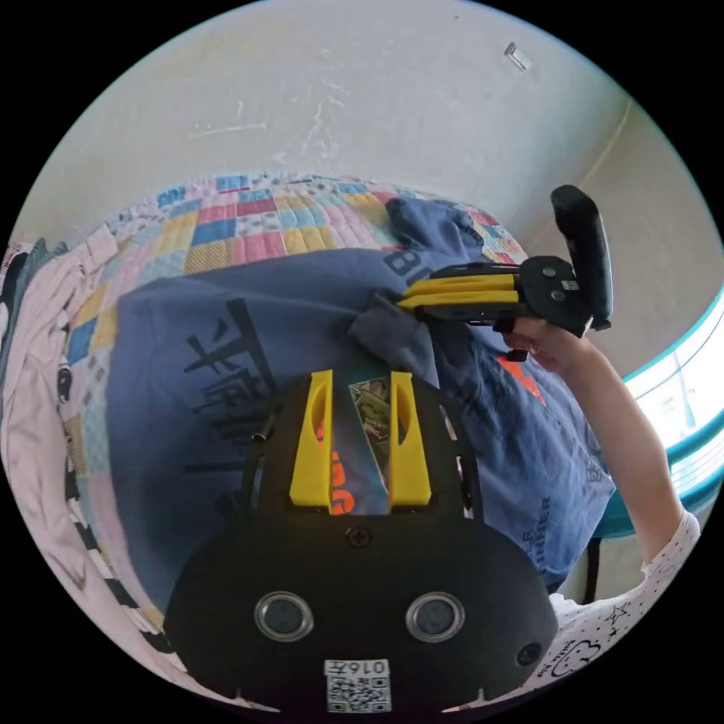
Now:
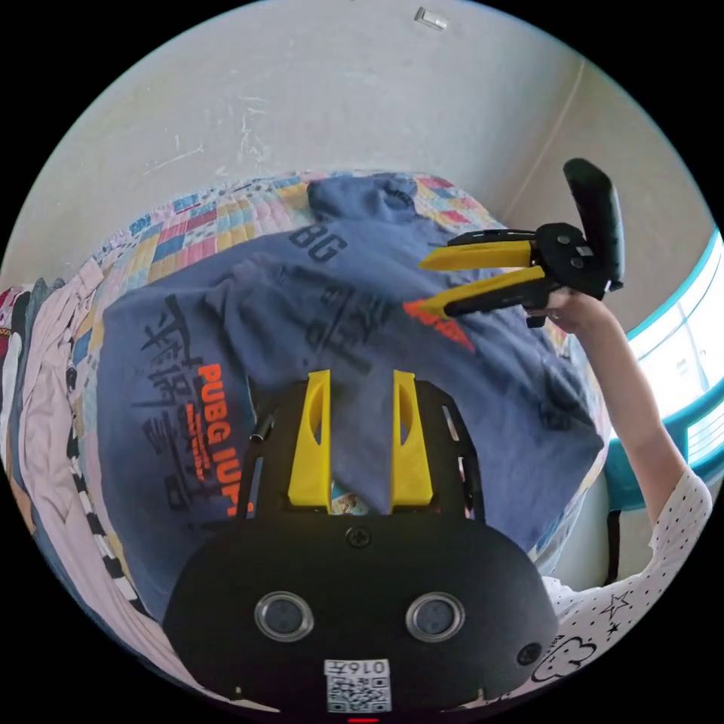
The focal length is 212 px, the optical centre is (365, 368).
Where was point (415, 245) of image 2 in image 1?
hidden
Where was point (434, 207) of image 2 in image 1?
[490, 246]
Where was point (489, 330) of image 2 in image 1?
[554, 389]
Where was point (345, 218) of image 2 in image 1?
[434, 249]
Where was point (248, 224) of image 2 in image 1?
[322, 227]
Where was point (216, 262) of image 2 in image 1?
[295, 267]
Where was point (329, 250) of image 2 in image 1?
hidden
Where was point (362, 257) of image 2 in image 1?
hidden
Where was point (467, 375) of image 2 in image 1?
[546, 431]
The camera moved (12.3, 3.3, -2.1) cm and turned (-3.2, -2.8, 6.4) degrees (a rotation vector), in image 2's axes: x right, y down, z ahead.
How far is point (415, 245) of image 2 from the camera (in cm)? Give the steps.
Same point in image 1: hidden, so can't triangulate
Depth by eye ≈ 28.8 cm
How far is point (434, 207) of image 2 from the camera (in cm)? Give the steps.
Same point in image 1: (490, 246)
Lens distortion: too large to triangulate
Depth by eye ≈ 39.8 cm
